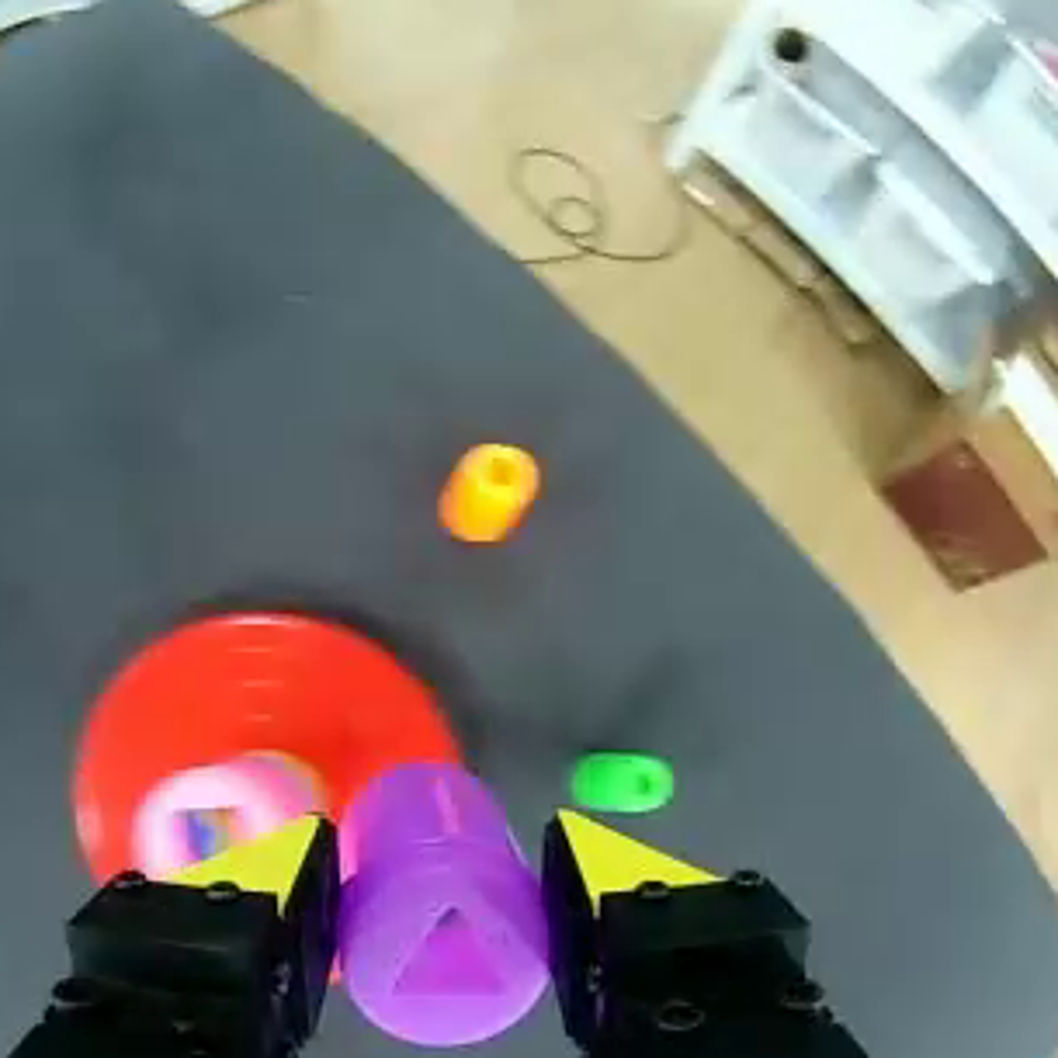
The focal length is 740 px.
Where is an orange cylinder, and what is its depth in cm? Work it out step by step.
Position in the image: (487, 497)
Endpoints: (451, 474), (526, 512)
Size in pixels = sqrt((526 - 451)^2 + (512 - 474)^2) = 84 px
Actual size ≈ 3.7 cm
Depth = focal length * actual size / size in pixels = 740 * 3.7 / 84 = 32.6 cm
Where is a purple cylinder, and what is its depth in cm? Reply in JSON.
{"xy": [442, 927], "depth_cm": 10.5}
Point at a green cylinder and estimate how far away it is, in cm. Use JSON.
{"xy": [619, 782], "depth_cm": 29.8}
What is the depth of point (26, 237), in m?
0.36
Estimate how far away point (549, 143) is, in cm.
143.0
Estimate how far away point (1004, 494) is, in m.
1.07
